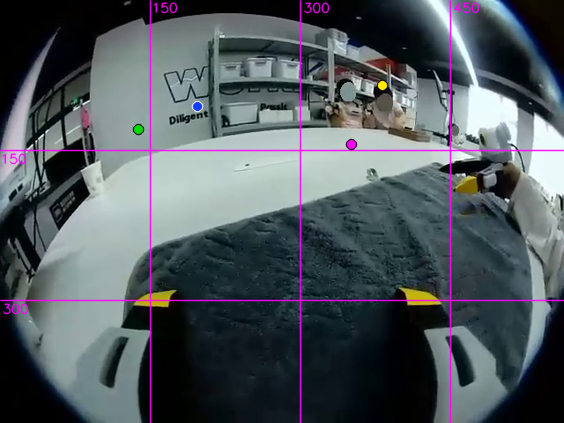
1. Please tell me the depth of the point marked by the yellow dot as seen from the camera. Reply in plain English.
143.8 centimetres, roughly.
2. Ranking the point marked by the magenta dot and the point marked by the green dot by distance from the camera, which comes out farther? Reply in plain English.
The point marked by the green dot is further.
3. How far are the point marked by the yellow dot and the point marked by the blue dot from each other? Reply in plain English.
About 223.6 centimetres, straight-line.
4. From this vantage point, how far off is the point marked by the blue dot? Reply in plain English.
Close to 195.9 centimetres.
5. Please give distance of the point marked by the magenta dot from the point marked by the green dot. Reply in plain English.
I get 248.5 centimetres.
